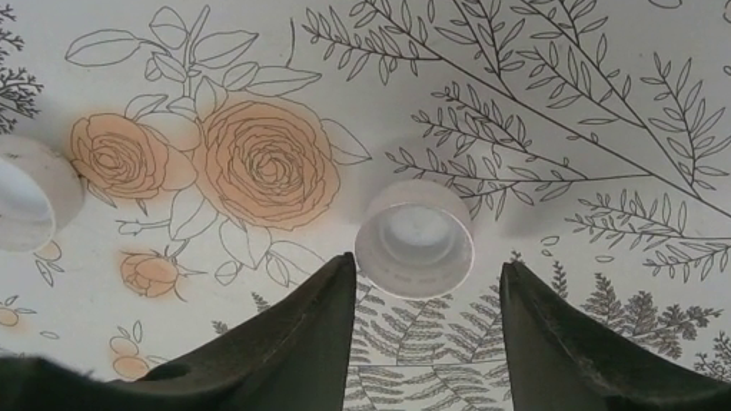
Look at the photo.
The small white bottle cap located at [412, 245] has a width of 31 mm.
